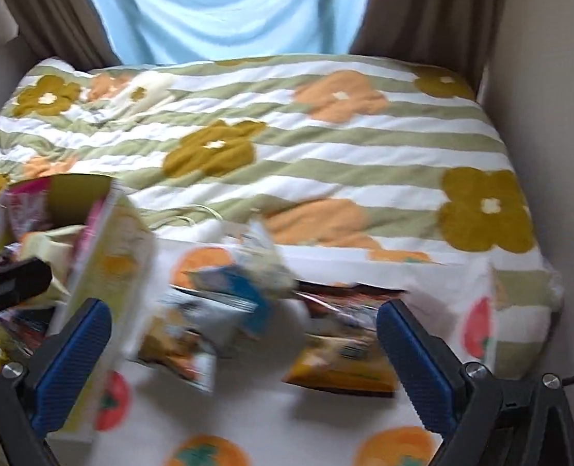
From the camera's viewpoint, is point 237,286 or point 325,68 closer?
point 237,286

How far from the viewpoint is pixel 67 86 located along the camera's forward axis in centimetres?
97.4

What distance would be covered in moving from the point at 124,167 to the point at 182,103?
318 millimetres

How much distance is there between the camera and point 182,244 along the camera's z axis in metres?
0.42

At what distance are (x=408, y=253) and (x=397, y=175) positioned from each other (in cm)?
36.1

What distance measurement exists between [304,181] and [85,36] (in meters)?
1.32

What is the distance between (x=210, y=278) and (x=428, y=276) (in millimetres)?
254

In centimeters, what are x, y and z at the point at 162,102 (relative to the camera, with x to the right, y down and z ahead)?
(-41.8, -44.9, 95.7)

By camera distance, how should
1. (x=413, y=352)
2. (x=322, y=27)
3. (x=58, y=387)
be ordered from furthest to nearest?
(x=322, y=27)
(x=413, y=352)
(x=58, y=387)

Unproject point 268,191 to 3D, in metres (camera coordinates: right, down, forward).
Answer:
(-0.039, -0.090, 0.684)

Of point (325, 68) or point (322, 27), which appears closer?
point (325, 68)

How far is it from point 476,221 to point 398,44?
83.8 centimetres

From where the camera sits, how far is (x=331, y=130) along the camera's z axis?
0.82m

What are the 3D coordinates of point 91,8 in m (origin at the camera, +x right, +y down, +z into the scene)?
(-0.866, -1.042, 0.972)

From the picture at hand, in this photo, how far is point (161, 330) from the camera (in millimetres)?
268

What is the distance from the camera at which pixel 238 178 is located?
0.73 m

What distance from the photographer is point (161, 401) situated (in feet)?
0.97

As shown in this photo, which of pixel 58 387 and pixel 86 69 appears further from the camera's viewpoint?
pixel 86 69

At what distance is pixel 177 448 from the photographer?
0.872 ft

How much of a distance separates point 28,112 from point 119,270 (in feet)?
3.55

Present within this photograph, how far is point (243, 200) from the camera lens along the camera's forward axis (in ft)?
2.19

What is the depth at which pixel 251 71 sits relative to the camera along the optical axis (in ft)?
3.25

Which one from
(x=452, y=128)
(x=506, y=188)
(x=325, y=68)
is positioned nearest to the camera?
(x=506, y=188)
